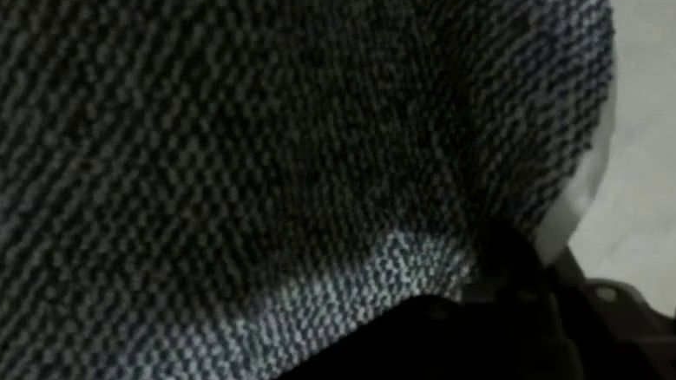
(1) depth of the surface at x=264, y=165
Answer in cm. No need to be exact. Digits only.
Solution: 16
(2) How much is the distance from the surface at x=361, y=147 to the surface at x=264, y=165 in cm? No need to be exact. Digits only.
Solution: 3
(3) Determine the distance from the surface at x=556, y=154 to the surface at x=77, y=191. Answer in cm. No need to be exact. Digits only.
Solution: 11
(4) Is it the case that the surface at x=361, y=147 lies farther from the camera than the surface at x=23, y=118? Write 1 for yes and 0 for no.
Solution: 1
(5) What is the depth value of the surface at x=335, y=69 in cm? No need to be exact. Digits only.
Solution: 17
